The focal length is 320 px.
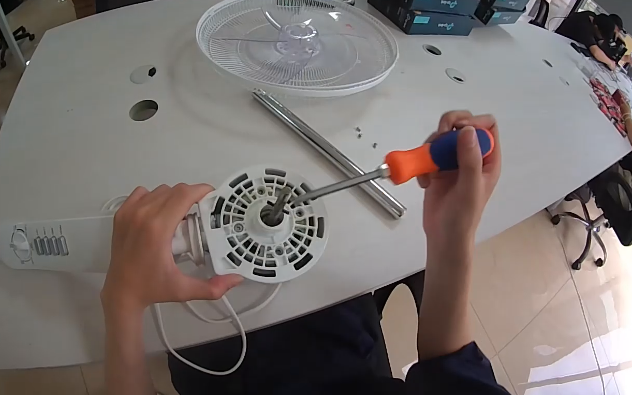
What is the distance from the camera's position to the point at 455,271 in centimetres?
30.4

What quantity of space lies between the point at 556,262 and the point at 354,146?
1536 millimetres

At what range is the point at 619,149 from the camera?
0.838 metres

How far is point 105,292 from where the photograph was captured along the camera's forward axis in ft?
0.847

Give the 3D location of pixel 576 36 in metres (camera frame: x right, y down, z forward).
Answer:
(1.868, -1.148, 1.484)

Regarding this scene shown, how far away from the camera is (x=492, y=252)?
134.5 cm

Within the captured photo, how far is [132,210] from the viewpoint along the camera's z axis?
261mm

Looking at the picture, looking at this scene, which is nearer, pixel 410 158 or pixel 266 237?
pixel 410 158

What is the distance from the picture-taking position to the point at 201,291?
25.9 cm

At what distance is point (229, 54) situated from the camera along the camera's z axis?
0.620 m

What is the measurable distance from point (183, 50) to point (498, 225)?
80.4cm

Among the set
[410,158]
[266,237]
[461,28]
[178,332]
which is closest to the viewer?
[410,158]

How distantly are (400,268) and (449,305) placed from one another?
0.156 m

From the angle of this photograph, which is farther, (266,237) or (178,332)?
(178,332)

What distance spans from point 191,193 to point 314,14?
0.681 metres

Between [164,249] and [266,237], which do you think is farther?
[266,237]

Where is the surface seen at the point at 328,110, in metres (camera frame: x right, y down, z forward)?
(0.024, -0.170, 0.606)

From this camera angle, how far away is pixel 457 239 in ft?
0.924

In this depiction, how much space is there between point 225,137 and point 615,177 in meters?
1.785

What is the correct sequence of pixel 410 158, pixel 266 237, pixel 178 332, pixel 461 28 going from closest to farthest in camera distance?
1. pixel 410 158
2. pixel 266 237
3. pixel 178 332
4. pixel 461 28

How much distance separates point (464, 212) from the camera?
0.852 ft

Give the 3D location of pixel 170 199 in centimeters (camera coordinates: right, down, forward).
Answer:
(-13.2, 0.2, 26.8)

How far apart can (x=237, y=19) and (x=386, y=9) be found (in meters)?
0.495
